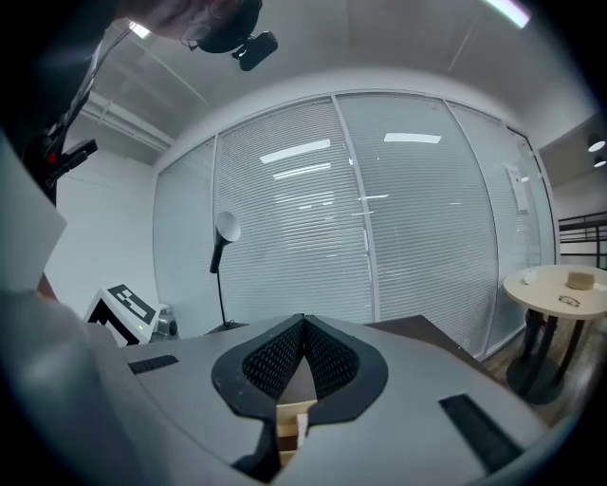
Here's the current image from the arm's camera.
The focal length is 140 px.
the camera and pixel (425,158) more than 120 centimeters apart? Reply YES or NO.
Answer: NO.
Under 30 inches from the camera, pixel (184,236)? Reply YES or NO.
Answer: NO.
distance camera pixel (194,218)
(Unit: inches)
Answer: ~38.9 inches.
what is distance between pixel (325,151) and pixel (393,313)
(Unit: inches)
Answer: ~41.7 inches.
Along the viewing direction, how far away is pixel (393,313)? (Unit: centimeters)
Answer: ~70.7 centimeters.
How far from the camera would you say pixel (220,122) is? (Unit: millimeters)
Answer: ~972 millimeters.
